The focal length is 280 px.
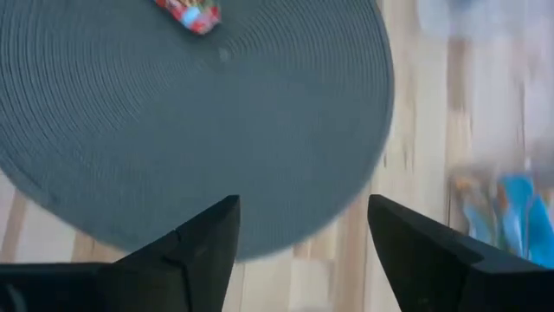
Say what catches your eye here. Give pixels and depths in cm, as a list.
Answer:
- multicoloured bar [189,13]: 23.9 cm

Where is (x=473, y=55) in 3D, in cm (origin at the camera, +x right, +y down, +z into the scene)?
(25.4, -13.3, 36.3)

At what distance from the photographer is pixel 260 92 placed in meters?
0.272

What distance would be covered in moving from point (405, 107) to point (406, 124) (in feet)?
0.067

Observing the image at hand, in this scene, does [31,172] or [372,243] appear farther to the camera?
[372,243]

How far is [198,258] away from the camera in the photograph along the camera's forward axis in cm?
6.6

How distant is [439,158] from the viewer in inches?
12.98

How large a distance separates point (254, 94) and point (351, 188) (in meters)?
0.136

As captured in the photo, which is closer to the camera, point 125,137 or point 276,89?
point 125,137

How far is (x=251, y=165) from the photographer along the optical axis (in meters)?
0.263

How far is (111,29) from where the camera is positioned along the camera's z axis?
239 millimetres

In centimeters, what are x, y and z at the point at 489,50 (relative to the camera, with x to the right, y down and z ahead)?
(28.3, -14.2, 37.2)

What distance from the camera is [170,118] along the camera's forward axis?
24.6 cm

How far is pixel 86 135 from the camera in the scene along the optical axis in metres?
0.227

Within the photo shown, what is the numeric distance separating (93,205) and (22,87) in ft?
0.351

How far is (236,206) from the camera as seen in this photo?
100 mm

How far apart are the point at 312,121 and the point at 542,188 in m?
0.328

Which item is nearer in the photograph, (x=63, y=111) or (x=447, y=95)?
(x=63, y=111)
